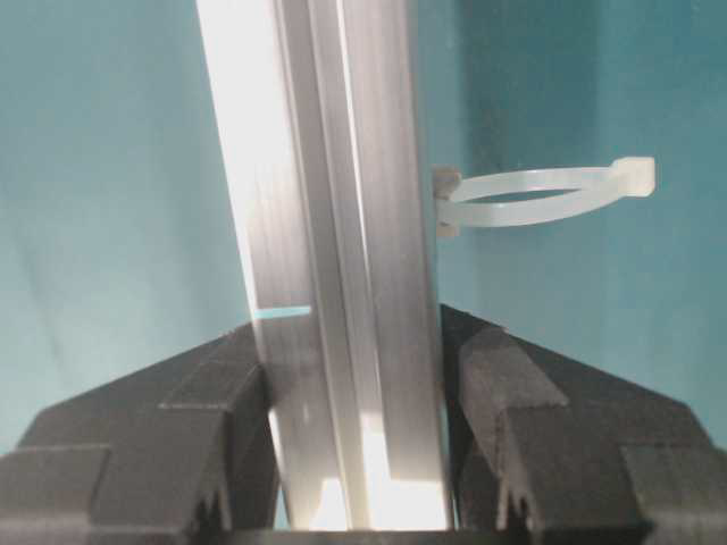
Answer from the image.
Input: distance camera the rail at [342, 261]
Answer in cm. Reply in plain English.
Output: Relative to the camera, the rail at [342, 261] sits at a depth of 11.0 cm.
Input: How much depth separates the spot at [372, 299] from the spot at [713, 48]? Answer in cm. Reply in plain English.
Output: The depth of the spot at [713, 48] exceeds that of the spot at [372, 299] by 17.6 cm.
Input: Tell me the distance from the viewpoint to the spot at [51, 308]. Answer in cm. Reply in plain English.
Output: The camera depth at the spot at [51, 308] is 32.5 cm.
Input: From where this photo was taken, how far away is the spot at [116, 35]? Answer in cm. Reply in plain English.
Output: The camera depth at the spot at [116, 35] is 28.8 cm.
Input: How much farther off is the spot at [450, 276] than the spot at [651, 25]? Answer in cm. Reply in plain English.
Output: Depth-wise, the spot at [450, 276] exceeds the spot at [651, 25] by 4.3 cm.
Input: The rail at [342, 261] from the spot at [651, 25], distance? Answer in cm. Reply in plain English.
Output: The segment joining the rail at [342, 261] and the spot at [651, 25] has a length of 23.2 cm.
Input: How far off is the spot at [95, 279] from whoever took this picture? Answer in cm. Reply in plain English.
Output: Relative to the camera, the spot at [95, 279] sits at a depth of 32.5 cm.
